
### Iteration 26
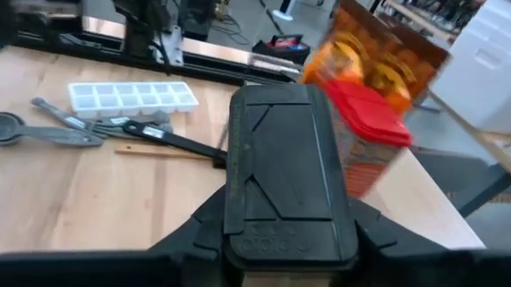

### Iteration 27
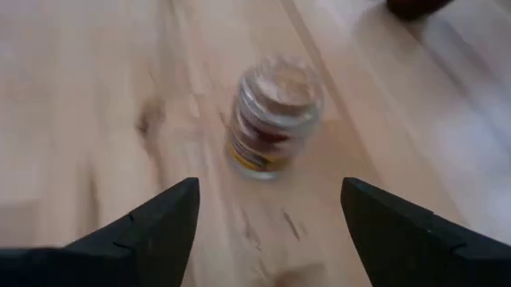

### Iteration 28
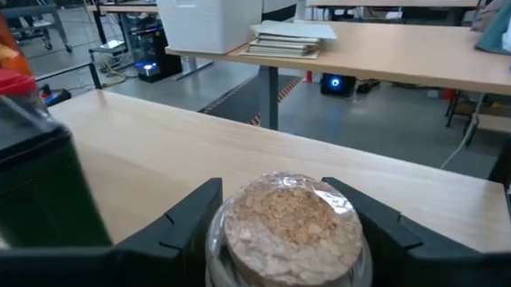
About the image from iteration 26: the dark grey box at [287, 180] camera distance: 7.1 centimeters
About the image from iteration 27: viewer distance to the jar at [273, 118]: 12.4 centimeters
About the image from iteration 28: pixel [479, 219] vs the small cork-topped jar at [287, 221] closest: the small cork-topped jar at [287, 221]
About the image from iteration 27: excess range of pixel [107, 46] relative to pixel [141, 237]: 13.5 centimeters
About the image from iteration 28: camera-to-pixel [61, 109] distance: 30.2 centimeters
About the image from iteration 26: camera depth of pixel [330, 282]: 7.2 centimeters
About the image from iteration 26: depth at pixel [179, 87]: 50.4 centimeters
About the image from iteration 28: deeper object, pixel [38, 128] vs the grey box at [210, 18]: the grey box at [210, 18]
